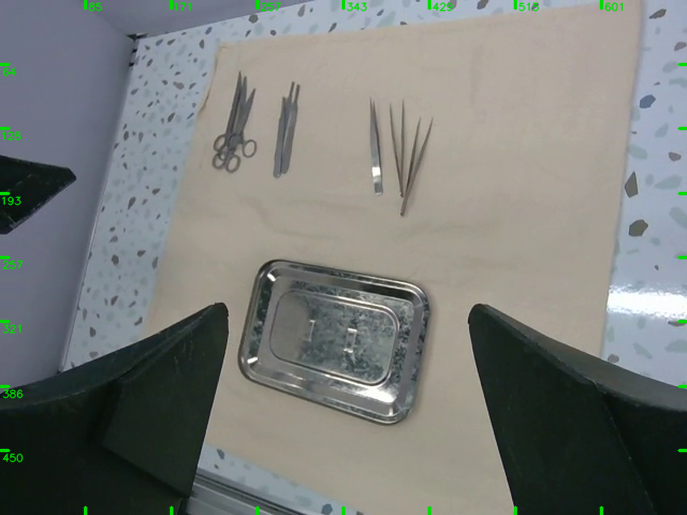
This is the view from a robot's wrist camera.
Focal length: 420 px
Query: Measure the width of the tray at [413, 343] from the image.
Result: Around 0.164 m
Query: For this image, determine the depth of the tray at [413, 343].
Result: Around 0.478 m
